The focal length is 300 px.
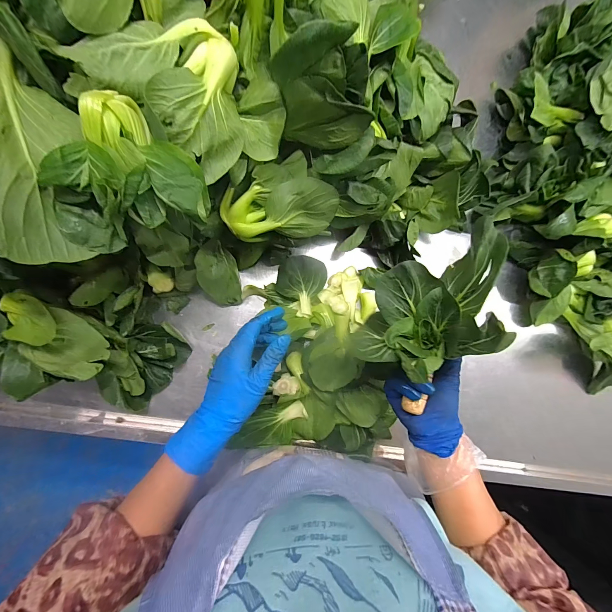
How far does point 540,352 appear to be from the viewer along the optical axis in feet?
1.679

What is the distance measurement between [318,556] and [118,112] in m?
0.370

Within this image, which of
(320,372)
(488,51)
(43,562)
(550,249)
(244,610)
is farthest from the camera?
(488,51)

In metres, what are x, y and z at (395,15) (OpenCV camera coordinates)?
(0.097, -0.312, 0.320)

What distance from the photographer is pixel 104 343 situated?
0.371 metres

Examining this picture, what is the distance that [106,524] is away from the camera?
0.839 feet

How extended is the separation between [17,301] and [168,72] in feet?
1.010

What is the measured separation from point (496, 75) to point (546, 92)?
0.107 meters

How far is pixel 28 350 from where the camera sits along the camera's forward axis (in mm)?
349

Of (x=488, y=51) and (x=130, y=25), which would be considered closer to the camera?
(x=130, y=25)

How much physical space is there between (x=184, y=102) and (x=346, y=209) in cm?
21.0

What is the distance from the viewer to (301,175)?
1.175 ft

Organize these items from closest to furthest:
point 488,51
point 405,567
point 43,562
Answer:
point 405,567, point 43,562, point 488,51

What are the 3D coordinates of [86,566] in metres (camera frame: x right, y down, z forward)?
(-0.175, 0.208, 0.237)

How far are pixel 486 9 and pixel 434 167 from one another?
362mm

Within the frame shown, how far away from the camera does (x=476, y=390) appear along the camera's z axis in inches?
19.11

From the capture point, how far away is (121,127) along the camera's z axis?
24.9 centimetres

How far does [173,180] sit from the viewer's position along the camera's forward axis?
0.889ft

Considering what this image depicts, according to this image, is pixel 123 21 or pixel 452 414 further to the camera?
pixel 452 414

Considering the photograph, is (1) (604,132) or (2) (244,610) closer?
(2) (244,610)

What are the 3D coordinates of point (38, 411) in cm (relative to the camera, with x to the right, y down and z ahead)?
(-37.3, 14.7, 41.6)

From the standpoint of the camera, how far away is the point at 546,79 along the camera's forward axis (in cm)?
45.9

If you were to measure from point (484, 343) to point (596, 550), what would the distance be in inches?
42.71
